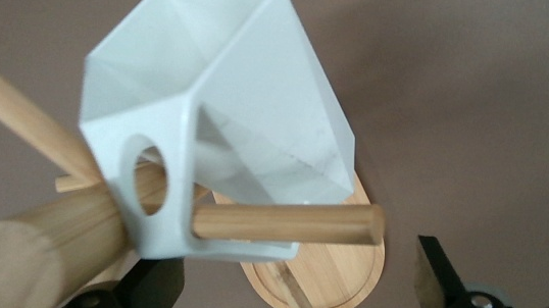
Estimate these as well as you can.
Prompt: Work out how much the end effector should move sideways and vertically to point at the post at [55, 249]. Give it in millimetres.
Response: left: 55 millimetres and up: 34 millimetres

Prompt: Work out how much the end effector should move sideways and vertically to point at the cup at [223, 132]. Give it in millimetres.
Response: left: 21 millimetres and up: 59 millimetres

Prompt: How far vertically does the peg at [291, 223] sit from the gripper's forward line, in the gripper's own frame? Give it in millimetres.
Response: up: 38 millimetres

